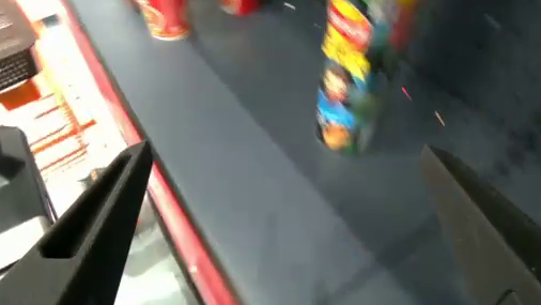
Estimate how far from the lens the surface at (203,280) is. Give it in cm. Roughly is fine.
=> 35 cm
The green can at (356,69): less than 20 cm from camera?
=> no
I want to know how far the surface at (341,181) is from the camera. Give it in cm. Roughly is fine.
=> 39 cm
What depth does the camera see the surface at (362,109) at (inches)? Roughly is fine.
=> 14 in
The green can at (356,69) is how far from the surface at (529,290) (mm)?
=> 261 mm
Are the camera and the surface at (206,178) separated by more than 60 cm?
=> no
